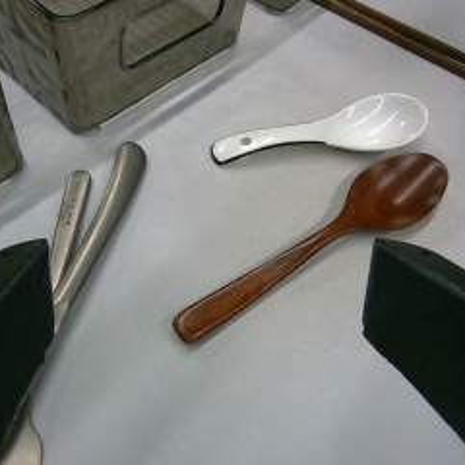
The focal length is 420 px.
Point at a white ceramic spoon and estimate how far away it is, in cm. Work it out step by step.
Position in the image: (338, 126)
Opposite edges: (235, 134), (426, 118)
Apparent size = √((426 - 235)² + (134 - 118)²) = 192 px
True size ≈ 11.8 cm
Depth = focal length · true size / apparent size = 420 · 11.8 / 192 = 25.8 cm
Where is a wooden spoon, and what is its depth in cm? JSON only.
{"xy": [318, 243], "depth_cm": 22.1}
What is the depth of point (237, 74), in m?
0.294
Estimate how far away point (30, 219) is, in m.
0.223
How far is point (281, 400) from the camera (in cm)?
18.7
